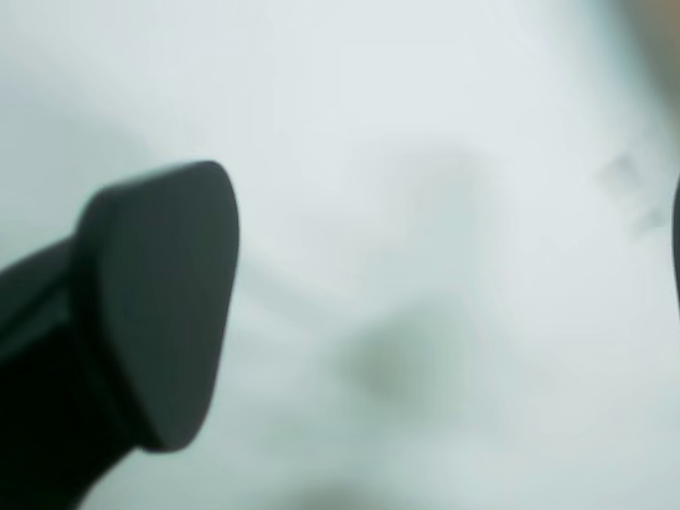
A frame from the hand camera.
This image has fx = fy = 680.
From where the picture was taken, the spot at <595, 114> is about 179 mm away.
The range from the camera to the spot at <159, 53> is 251 mm.
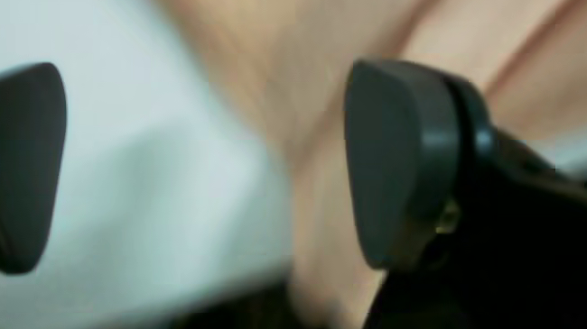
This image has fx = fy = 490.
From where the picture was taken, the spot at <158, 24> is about 209 mm away.
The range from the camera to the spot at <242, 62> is 210 mm.
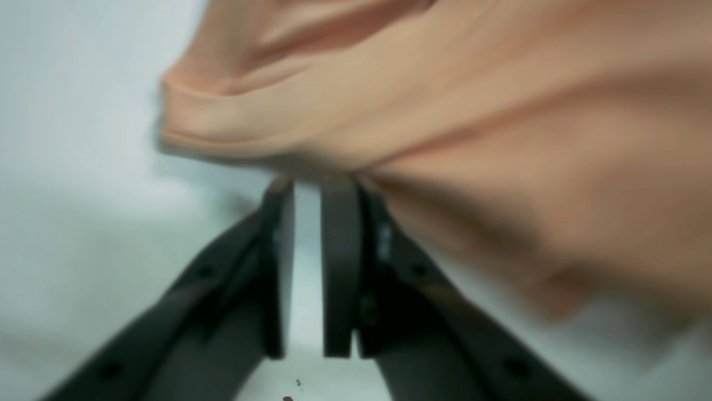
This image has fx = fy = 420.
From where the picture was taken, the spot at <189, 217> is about 204 mm away.
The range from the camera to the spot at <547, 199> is 153 mm.
